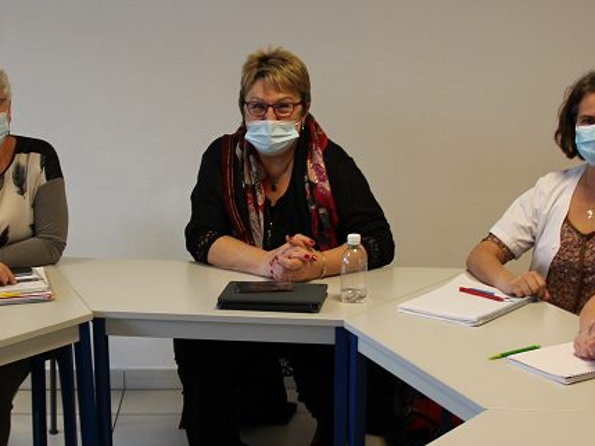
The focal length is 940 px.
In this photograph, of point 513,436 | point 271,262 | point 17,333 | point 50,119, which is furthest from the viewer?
point 50,119

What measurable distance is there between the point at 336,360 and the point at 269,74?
35.1 inches

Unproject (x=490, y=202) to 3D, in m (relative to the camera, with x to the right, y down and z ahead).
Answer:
(0.76, -0.08, 3.85)

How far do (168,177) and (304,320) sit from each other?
58.3 inches

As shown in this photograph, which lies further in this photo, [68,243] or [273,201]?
[68,243]

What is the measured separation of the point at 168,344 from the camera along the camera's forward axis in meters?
3.88

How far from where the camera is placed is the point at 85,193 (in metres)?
3.72

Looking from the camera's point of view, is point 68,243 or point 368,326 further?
point 68,243

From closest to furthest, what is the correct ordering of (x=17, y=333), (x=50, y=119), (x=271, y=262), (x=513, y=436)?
1. (x=513, y=436)
2. (x=17, y=333)
3. (x=271, y=262)
4. (x=50, y=119)

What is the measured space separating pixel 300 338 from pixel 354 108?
4.86 ft

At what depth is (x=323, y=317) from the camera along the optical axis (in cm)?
244

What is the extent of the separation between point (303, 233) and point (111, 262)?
62 centimetres

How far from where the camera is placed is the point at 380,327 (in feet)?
7.71

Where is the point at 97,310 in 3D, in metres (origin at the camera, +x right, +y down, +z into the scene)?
(-0.53, 0.23, 2.45)

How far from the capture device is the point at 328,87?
3.71 metres

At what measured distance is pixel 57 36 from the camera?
3.59 m

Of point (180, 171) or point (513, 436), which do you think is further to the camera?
point (180, 171)

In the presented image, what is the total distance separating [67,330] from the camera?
7.88 ft

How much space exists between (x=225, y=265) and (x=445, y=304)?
28.1 inches

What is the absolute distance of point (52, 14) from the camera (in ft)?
11.7

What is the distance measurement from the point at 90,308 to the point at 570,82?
2.20 m

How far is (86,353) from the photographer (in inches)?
97.4

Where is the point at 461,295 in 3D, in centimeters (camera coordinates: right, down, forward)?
(44, 20, 261)
